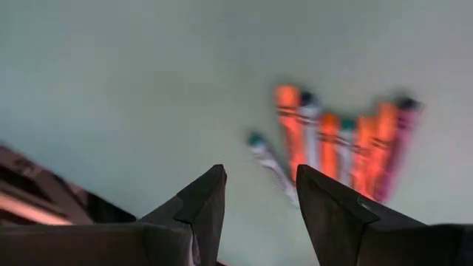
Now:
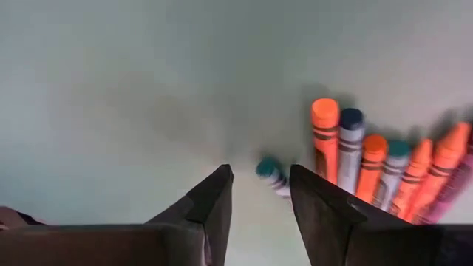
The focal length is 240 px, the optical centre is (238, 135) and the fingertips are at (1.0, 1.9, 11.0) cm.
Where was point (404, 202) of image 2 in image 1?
[357, 170]
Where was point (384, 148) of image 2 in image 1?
[336, 124]
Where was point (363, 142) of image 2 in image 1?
[319, 119]
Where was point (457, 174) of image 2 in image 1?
[395, 147]
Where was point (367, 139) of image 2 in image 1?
[323, 117]
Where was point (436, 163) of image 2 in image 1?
[377, 137]
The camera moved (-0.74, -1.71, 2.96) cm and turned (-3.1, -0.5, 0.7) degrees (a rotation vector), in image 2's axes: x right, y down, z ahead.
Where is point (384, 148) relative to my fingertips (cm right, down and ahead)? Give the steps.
Match in image 1: (336, 124)
Lens distortion: small
With the camera's turn undone = (336, 124) rotated by (3.1, 0.5, -0.7) degrees = (339, 110)
Parallax in x = 339 - 384 = -45 px
Pixels from centre = 339 - 238 = 101 px
Depth = (focal length * move right - pixels from centre * move ahead) / parallax = (240 * (-0.74) - 101 * 2.96) / (-45) = (-177.6 - 298.96) / (-45) = -476.56 / (-45) = 10.6 cm
Right of the camera = (x - centre x) * depth / focal length = (384 - 238) * 10.6 / 240 = 6.4 cm
Down from the camera = (y - centre y) * depth / focal length = (148 - 135) * 10.6 / 240 = 0.6 cm
From the fingertips = (right, down, depth) - fingertips = (6.4, 0.6, 10.6) - (1.0, 1.9, 11.0) = (5.4, -1.3, -0.4) cm
Between the fingers? no
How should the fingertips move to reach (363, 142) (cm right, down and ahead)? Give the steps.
Match in image 1: (319, 119)
Lens distortion: small
With the camera's turn undone = (319, 119) rotated by (3.1, 0.5, -0.7) degrees = (321, 105)
Parallax in x = 321 - 363 = -42 px
Pixels from centre = 321 - 238 = 83 px
Depth = (focal length * move right - pixels from centre * move ahead) / parallax = (240 * (-0.74) - 83 * 2.96) / (-42) = (-177.6 - 245.68) / (-42) = -423.28 / (-42) = 10.1 cm
Right of the camera = (x - centre x) * depth / focal length = (363 - 238) * 10.1 / 240 = 5.3 cm
Down from the camera = (y - centre y) * depth / focal length = (142 - 135) * 10.1 / 240 = 0.3 cm
From the fingertips = (right, down, depth) - fingertips = (5.3, 0.3, 10.1) - (1.0, 1.9, 11.0) = (4.3, -1.6, -0.9) cm
Between the fingers? maybe
